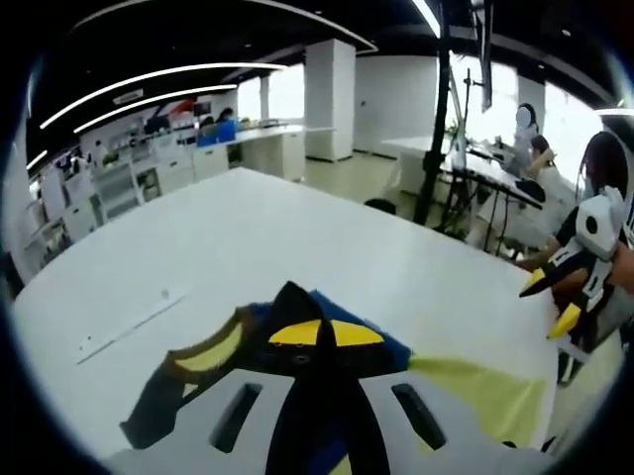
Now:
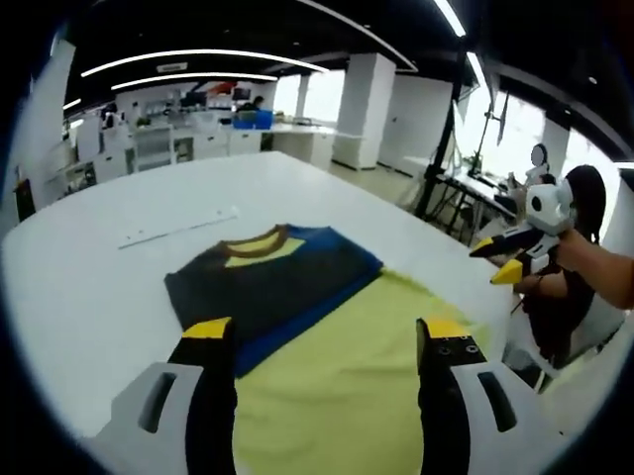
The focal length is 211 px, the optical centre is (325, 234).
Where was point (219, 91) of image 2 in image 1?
[181, 110]
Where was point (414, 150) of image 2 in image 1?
[390, 132]
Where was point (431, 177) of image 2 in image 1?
[432, 168]
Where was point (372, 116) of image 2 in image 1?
[340, 104]
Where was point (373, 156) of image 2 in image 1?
[348, 145]
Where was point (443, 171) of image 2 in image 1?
[444, 158]
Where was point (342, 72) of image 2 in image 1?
[300, 66]
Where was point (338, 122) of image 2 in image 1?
[305, 117]
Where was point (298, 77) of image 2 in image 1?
[257, 80]
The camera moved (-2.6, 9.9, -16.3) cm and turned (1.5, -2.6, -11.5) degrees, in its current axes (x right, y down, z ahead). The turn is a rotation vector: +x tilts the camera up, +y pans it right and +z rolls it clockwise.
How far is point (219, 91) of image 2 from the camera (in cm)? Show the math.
In image 1: (181, 110)
Lens distortion: too large to triangulate
Estimated depth ≈ 450.6 cm
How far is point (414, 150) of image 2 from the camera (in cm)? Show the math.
In image 1: (390, 132)
Lens distortion: too large to triangulate
Estimated depth ≈ 403.2 cm
